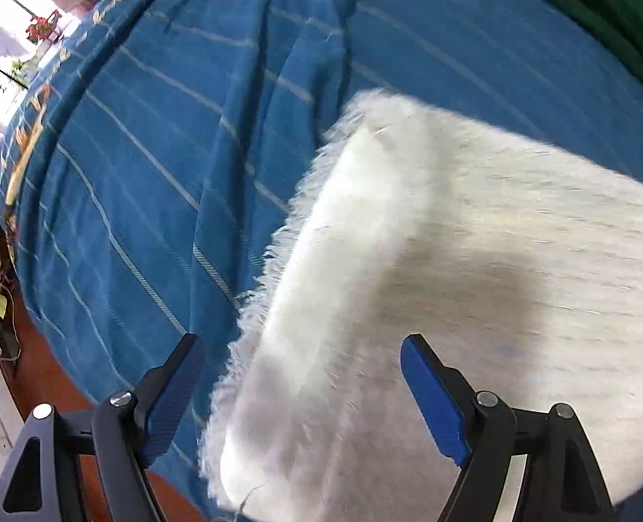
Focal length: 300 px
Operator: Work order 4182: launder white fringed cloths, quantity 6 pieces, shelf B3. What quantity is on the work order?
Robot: 6 pieces
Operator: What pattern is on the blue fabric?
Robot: The blue fabric has thin, pale, broken stripes.
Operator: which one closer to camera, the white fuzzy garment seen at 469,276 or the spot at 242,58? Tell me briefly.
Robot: the white fuzzy garment seen at 469,276
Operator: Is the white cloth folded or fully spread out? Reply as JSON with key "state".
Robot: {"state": "folded"}
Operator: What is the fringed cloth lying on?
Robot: The fringed cloth is lying on a blue striped fabric.
